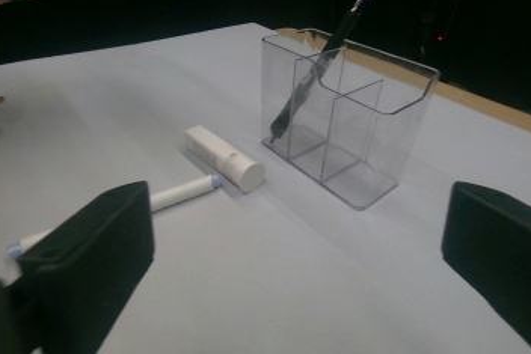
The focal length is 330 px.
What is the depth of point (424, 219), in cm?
25.3
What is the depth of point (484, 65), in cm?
161.1
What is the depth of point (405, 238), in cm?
23.7
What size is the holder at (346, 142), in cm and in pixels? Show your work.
True size ≈ 12.8 cm
Opposite edges: (263, 95), (411, 144)
Size in the image = √((411 - 263)² + (144 - 95)²) = 156 px
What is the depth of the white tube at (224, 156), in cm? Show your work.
True size ≈ 2.2 cm
Opposite edges: (215, 168), (231, 147)
Size in the image = √((231 - 215)² + (168 - 147)²) = 26 px
Distance from the camera = focal length · true size / size in the image = 330 · 2.2 / 26 = 27.9 cm
